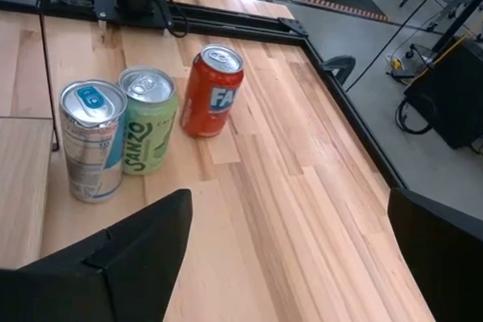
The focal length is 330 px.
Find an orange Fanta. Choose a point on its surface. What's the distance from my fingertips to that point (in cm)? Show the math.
Where the fingertips would meet: pixel (295, 200), depth ~ 10.9 cm
Orange Fanta: pixel (212, 91), depth ~ 40.1 cm
Ahead = object depth - fingertip depth = 40.1 - 10.9 = 29.2 cm
Right of the fingertips ~ -7.5 cm
Down from the fingertips ~ -8.5 cm
Straight-line distance = sqrt(ahead**2 + right**2 + down**2) = sqrt(29.2**2 + (-7.5)**2 + (-8.5)**2) = 31.3 cm
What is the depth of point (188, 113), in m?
0.44
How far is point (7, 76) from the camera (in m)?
0.42
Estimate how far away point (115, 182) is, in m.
0.35
